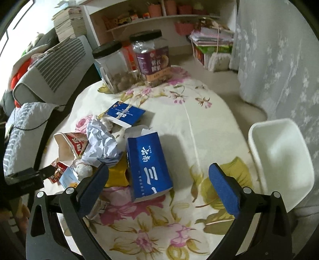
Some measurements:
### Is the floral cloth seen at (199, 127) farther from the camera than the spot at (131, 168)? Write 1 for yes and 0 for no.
1

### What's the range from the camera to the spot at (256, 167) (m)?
0.174

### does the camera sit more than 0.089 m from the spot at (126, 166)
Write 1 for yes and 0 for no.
1

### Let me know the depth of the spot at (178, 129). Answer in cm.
25.5

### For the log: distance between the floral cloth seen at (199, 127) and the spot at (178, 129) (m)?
0.045

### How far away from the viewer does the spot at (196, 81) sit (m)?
0.355

